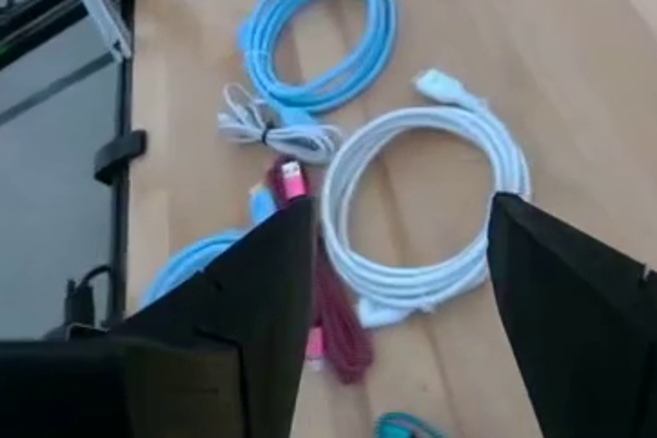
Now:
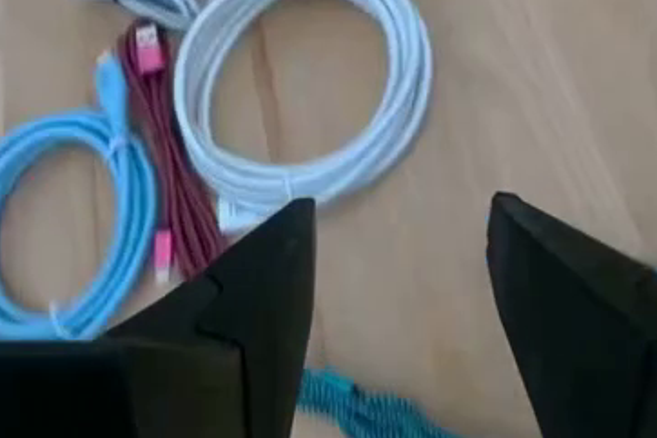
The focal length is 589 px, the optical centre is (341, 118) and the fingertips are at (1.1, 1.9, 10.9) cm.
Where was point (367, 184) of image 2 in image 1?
[483, 282]
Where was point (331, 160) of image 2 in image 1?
[452, 263]
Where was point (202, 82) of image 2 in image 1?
[339, 204]
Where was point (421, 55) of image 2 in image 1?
[521, 175]
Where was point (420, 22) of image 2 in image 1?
[517, 148]
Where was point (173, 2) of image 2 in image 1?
[312, 142]
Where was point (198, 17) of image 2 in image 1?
[334, 152]
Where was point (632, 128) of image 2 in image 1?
out of view
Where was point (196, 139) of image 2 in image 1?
[338, 246]
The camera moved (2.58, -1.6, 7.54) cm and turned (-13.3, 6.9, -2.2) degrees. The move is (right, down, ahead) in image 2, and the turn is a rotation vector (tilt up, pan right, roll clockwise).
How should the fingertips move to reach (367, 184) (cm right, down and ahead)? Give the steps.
Same point in image 1: (483, 282)
Lens distortion: small
Without the rotation = (483, 282) rotated by (13.3, -6.9, 2.2) degrees = (402, 143)
Shift in y = 143 − 184 = -41 px
Pixels from centre = 143 − 118 = 25 px
Depth = (focal length × move down − pixels from centre × move ahead) / shift = (589 × (-1.6) − 25 × 7.54) / (-41) = (-942.4 − 188.5) / (-41) = -1130.9 / (-41) = 27.6 cm
Right of the camera = (x − centre x) × depth / focal length = (367 − 341) × 27.6 / 589 = 1.2 cm
Down from the camera = (y − centre y) × depth / focal length = (184 − 118) × 27.6 / 589 = 3.1 cm
From the fingertips = (right, down, depth) − fingertips = (1.2, 3.1, 27.6) − (1.1, 1.9, 10.9) = (0.1, 1.2, 16.7) cm
Between the fingers? no
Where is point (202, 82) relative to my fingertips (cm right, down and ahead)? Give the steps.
Same point in image 1: (339, 204)
Lens distortion: small
Without the rotation = (339, 204) rotated by (13.3, -6.9, 2.2) degrees = (267, 65)
Shift in x = 267 − 202 = 65 px
Pixels from centre = 267 − 341 = -74 px
Depth = (focal length × move right − pixels from centre × move ahead) / shift = (589 × 2.58 − (-74) × 7.54) / 65 = (1519.62 − (-557.96)) / 65 = 2077.58 / 65 = 32.0 cm
Right of the camera = (x − centre x) × depth / focal length = (202 − 341) × 32.0 / 589 = -7.6 cm
Down from the camera = (y − centre y) × depth / focal length = (82 − 118) × 32.0 / 589 = -2.0 cm
From the fingertips = (right, down, depth) − fingertips = (-7.6, -2.0, 32.0) − (1.1, 1.9, 10.9) = (-8.7, -3.9, 21.1) cm
Between the fingers? no
